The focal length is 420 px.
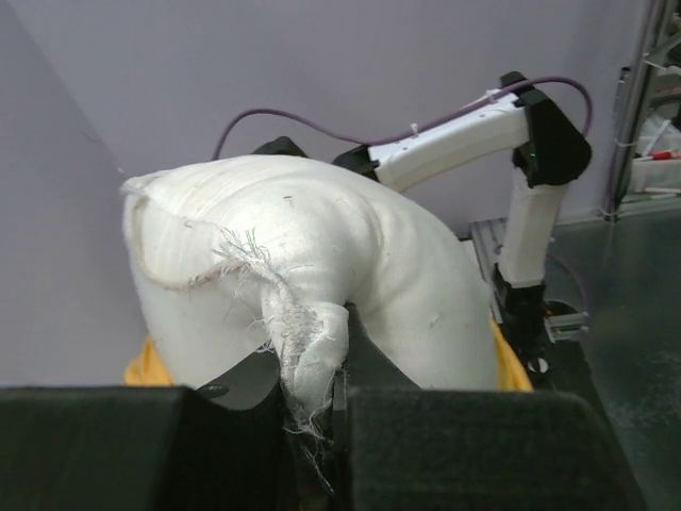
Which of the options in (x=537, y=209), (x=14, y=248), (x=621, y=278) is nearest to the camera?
(x=537, y=209)

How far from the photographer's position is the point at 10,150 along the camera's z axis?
2.210 ft

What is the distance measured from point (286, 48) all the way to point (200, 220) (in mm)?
694

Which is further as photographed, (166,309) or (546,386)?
(546,386)

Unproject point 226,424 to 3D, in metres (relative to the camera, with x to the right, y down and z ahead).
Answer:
(-0.011, 0.015, 0.039)

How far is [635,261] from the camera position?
816 mm

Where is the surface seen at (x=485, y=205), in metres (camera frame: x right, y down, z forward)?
(0.327, -0.128, 0.964)

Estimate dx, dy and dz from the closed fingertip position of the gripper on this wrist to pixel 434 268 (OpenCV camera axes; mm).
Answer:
(41, -16, 9)

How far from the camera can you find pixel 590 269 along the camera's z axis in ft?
2.713

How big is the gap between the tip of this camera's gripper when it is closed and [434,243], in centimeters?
5.3

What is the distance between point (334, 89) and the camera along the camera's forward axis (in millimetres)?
778

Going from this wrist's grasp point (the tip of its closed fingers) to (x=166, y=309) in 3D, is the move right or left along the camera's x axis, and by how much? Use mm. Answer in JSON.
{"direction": "left", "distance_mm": 57}

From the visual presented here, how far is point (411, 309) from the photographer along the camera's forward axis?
14.9cm

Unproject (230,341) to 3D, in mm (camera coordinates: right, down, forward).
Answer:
(-36, 25, 133)

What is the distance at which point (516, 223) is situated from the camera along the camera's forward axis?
0.593m

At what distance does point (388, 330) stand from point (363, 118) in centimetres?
73.8

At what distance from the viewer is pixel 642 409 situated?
2.050 feet

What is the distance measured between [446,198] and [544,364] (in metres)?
0.415

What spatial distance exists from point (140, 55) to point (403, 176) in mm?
572

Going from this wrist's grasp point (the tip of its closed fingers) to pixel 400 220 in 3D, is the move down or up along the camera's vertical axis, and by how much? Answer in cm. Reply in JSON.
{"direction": "up", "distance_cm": 3.4}

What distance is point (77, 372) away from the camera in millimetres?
741

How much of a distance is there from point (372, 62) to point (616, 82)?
1.473 ft

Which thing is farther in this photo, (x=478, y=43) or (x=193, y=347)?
(x=478, y=43)

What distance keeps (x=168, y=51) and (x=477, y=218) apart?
73.1cm

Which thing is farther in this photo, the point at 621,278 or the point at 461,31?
the point at 621,278

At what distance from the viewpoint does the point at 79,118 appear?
82.1cm

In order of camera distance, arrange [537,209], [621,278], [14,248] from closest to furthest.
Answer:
[537,209]
[14,248]
[621,278]
